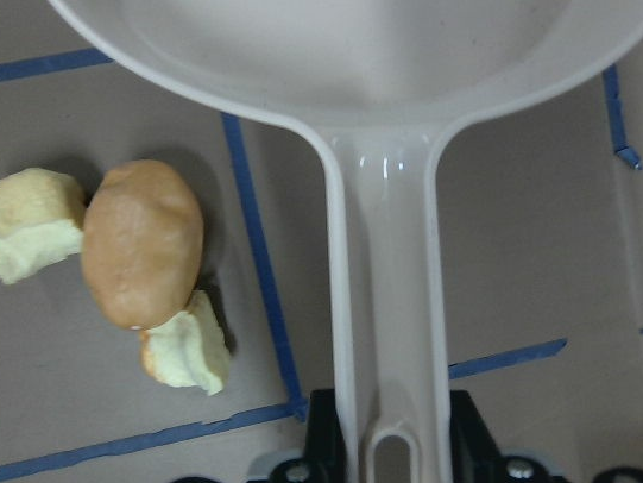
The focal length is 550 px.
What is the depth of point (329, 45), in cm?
20.9
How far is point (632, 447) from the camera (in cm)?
38.3
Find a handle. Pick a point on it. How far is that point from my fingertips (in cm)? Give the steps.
Where the fingertips would meet: pixel (389, 427), depth: about 16.0 cm
Handle: pixel (389, 340), depth: about 15.0 cm
Ahead = object depth - fingertip depth = 15.0 - 16.0 = -1.0 cm
Right of the fingertips: about -0.1 cm
Down from the fingertips: about -2.7 cm
Straight-line distance = sqrt(ahead^2 + right^2 + down^2) = sqrt((-1.0)^2 + (-0.1)^2 + (-2.7)^2) = 2.9 cm
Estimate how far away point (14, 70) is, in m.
0.32
